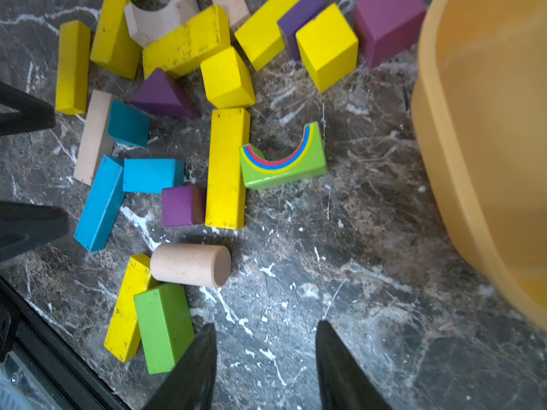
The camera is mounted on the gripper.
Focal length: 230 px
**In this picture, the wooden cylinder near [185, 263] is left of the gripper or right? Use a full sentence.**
For alignment with the wooden cylinder near [185, 263], the direction of travel is left.

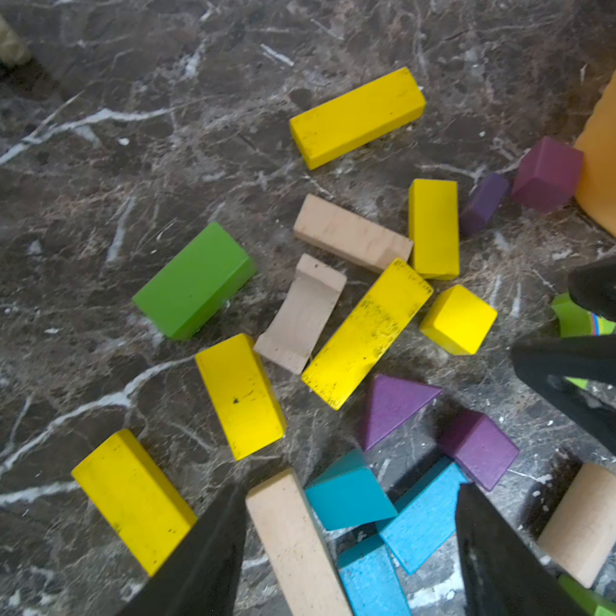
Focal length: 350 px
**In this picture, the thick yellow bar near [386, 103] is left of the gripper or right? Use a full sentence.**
For alignment with the thick yellow bar near [386, 103], the direction of travel is right.

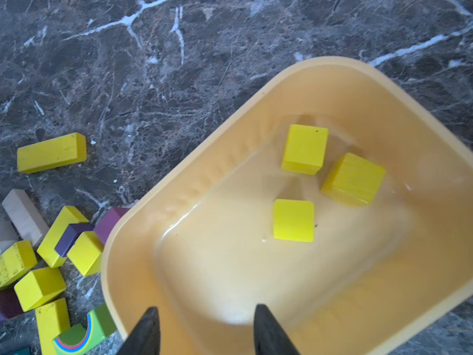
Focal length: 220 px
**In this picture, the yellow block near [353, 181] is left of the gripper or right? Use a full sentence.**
For alignment with the yellow block near [353, 181], the direction of travel is right.

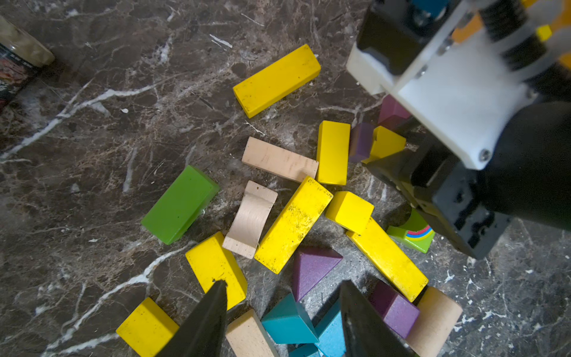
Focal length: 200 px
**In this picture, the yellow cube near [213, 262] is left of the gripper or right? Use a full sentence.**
For alignment with the yellow cube near [213, 262], the direction of travel is left.

